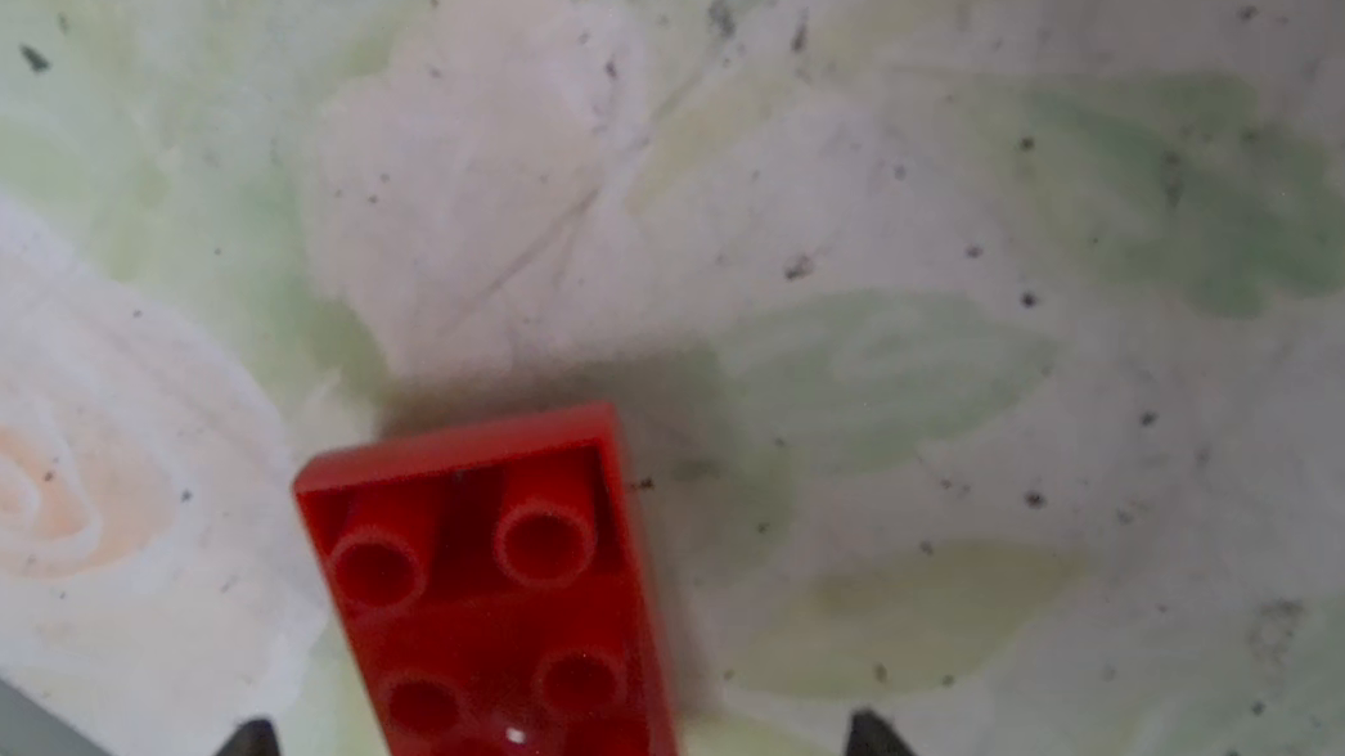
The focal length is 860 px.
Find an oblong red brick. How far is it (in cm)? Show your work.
Location: (484, 565)
Endpoints: (374, 716), (664, 656)
Apparent span = sqrt((664 - 374)**2 + (716 - 656)**2) = 296 px
Physical span ~ 3.0 cm
Distance from the camera = focal length * physical span / apparent span = 860 * 3.0 / 296 = 8.7 cm
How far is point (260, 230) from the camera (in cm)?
9.4
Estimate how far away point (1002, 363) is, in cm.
9.8
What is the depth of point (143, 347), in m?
0.10
